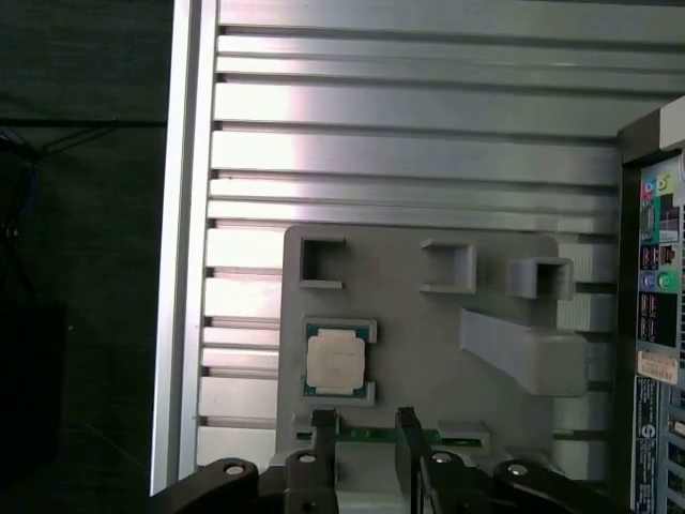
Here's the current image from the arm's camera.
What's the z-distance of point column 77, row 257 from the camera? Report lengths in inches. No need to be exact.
about 47 inches
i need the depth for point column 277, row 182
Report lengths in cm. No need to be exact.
about 34 centimeters
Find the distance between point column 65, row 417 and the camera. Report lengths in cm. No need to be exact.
about 117 centimeters
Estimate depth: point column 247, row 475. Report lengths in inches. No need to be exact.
about 4 inches
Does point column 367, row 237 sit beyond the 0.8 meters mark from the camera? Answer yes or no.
no
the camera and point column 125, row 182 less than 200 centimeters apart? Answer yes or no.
yes
